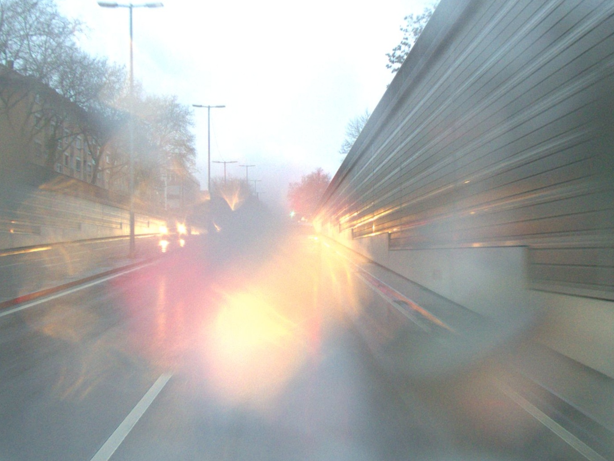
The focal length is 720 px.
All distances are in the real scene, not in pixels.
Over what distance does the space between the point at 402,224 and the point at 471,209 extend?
7.12 metres

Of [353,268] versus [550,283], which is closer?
[550,283]

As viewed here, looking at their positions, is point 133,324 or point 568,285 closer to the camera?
point 568,285

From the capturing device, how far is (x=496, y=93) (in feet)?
34.1

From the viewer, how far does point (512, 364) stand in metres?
7.73

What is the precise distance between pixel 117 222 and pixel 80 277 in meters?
42.5

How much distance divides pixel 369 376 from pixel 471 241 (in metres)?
5.09

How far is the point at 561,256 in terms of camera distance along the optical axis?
7.93 m

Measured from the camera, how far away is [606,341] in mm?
6756

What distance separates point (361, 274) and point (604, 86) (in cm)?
1461

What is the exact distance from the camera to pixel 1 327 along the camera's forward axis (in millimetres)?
10322

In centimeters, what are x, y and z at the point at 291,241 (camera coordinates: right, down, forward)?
(-52, 34, 2439)

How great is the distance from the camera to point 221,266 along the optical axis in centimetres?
6446

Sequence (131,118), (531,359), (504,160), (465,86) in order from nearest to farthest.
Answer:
(531,359)
(504,160)
(465,86)
(131,118)

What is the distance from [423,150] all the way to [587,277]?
29.3 ft

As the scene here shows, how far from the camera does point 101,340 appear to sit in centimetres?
942

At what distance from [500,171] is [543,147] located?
1.61 m

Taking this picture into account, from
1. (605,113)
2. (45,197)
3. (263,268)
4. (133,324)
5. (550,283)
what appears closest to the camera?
(605,113)

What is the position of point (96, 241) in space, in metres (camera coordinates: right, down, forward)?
(-15.28, 0.75, 52.35)

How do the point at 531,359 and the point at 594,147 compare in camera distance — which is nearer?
the point at 594,147

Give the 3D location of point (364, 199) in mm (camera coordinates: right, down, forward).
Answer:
(2241, -1159, 28356)

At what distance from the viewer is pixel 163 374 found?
7424mm

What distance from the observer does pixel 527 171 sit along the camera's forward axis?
9020 millimetres
